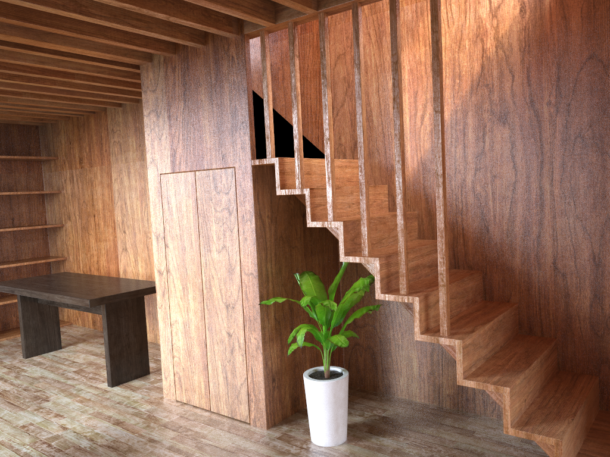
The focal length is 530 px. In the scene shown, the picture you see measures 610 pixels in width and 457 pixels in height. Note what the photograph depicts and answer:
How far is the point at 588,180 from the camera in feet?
8.92

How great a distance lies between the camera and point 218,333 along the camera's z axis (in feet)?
10.9

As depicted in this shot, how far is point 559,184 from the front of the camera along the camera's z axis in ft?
9.21

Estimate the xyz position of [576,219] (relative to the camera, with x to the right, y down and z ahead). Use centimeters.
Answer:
(138, -6, 277)

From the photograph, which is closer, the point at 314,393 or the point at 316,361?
the point at 314,393

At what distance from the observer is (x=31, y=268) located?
609 centimetres

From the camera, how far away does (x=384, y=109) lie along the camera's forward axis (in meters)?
3.39

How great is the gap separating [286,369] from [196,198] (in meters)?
1.21

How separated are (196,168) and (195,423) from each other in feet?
5.19

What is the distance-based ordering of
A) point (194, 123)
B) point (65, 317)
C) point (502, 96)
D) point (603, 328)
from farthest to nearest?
point (65, 317) > point (194, 123) > point (502, 96) > point (603, 328)

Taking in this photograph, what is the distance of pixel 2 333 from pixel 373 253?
4.81 meters

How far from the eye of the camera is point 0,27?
2.75m

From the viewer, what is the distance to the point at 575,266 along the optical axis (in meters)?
2.79

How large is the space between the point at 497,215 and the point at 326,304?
1.16 metres

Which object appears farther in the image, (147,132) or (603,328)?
(147,132)

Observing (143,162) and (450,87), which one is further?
(143,162)

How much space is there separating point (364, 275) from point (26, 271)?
4379 millimetres

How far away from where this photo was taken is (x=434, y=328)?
8.36ft

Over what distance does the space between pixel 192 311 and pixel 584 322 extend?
2.32 metres

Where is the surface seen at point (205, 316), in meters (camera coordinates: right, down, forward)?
(-0.69, 0.55, 3.37)

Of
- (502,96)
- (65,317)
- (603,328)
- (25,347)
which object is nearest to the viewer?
(603,328)

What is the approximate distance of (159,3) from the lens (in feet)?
8.40

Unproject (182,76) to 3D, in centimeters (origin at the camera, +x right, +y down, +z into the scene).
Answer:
(-82, -97, 330)
